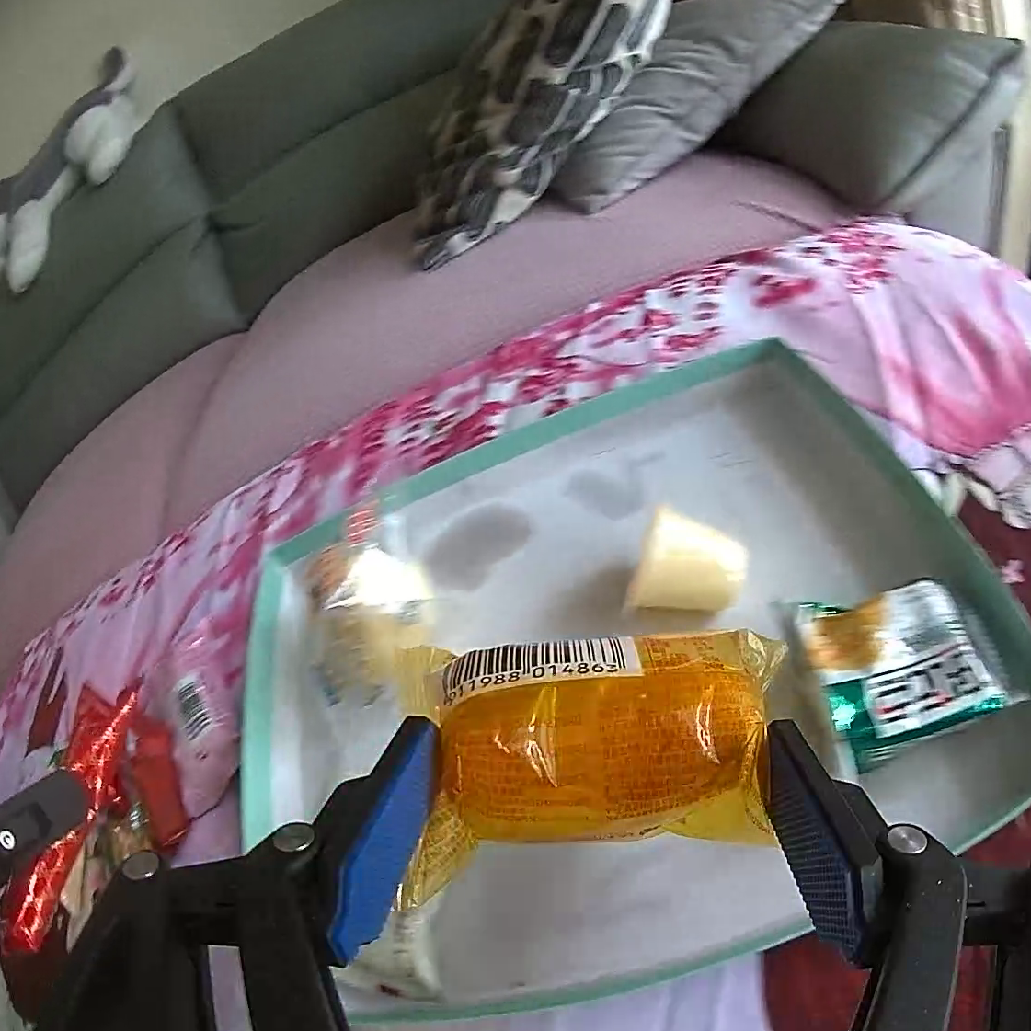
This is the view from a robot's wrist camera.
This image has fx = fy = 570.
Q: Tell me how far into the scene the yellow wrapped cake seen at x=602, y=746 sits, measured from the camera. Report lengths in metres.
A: 0.110 metres
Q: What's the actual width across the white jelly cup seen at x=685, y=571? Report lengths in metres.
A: 0.039 metres
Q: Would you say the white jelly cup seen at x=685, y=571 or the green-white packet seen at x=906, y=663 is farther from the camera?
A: the white jelly cup
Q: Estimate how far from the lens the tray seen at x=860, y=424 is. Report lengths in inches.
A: 8.5 inches
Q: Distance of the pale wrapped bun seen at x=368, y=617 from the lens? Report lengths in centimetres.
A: 20.5 centimetres
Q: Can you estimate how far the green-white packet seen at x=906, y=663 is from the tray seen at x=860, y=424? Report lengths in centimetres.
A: 11.2 centimetres
